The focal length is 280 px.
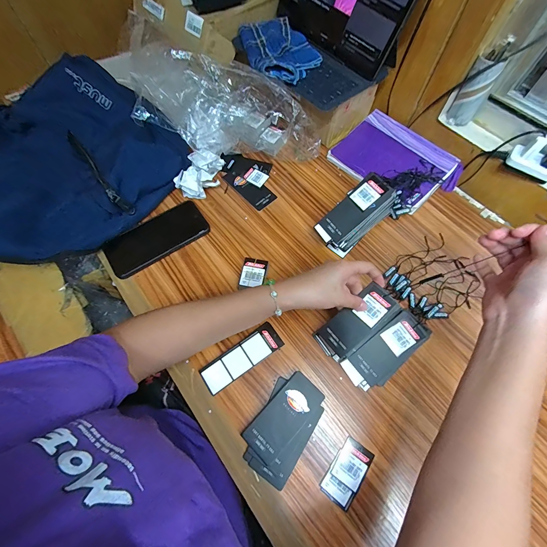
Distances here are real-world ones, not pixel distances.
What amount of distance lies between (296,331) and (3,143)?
631 millimetres

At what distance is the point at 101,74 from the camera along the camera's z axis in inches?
21.39

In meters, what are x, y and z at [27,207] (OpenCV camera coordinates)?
(-0.407, -0.109, 0.467)

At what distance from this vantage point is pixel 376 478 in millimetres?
356

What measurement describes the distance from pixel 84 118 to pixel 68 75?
7.6 centimetres

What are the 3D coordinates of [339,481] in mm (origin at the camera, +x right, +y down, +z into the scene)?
(82, 258, 349)

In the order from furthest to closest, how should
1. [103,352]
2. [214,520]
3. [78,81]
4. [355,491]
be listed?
1. [78,81]
2. [355,491]
3. [103,352]
4. [214,520]

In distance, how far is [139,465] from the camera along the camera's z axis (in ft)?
0.764

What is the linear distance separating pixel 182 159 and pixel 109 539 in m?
0.518

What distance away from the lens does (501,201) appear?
524mm

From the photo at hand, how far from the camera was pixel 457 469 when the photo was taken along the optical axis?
232 millimetres

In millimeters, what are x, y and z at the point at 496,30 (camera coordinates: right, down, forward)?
(335, -364, 423)

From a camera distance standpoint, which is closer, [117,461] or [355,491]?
[117,461]

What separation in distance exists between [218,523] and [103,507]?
11.6 cm

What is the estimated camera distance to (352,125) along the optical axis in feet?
1.918

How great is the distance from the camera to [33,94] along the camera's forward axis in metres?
0.528

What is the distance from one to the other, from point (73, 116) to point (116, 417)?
1.773ft

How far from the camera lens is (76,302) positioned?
44.4 cm

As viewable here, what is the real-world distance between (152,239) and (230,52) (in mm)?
413

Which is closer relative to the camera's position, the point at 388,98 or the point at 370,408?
the point at 370,408

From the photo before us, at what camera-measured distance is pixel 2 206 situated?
1.488 ft

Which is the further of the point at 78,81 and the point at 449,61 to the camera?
the point at 78,81

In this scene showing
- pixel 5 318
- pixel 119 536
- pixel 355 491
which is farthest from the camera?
pixel 5 318
